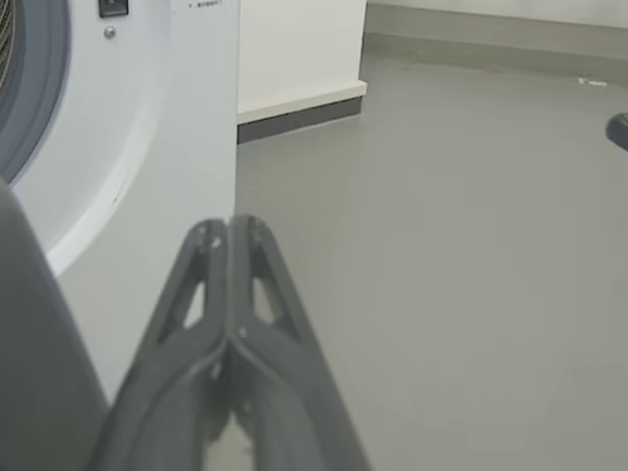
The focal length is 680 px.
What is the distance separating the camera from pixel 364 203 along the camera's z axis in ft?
3.92

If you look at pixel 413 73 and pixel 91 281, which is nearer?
pixel 91 281

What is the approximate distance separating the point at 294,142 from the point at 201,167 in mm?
814

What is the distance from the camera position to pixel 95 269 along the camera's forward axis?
21.60 inches

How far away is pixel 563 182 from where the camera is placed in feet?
4.28

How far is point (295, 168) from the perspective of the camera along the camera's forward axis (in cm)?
127.7

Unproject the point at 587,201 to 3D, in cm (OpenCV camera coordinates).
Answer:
(47.9, -6.1, 125.0)

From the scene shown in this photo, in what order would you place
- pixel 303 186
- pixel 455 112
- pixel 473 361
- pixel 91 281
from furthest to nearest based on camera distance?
1. pixel 455 112
2. pixel 303 186
3. pixel 473 361
4. pixel 91 281

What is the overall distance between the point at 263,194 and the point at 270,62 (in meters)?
0.28

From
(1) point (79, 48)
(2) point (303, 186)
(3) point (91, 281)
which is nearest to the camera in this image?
(1) point (79, 48)

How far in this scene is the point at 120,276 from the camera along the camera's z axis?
1.870 feet

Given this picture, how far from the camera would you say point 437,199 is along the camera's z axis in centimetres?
122.0

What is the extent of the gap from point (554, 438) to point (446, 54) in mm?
1240

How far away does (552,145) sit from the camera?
143.3 cm

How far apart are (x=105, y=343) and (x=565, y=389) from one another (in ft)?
1.86

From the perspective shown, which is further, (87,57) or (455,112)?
(455,112)

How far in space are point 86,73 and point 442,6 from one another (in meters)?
1.74

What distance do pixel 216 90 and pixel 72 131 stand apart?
0.386 feet

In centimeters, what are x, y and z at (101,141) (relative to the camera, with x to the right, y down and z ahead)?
(-16.7, -7.3, 51.3)

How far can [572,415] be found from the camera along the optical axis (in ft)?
2.74

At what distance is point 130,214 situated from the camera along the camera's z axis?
54.1 cm

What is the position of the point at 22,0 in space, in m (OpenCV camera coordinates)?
(-0.196, -0.157, 0.427)

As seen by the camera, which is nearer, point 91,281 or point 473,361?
point 91,281
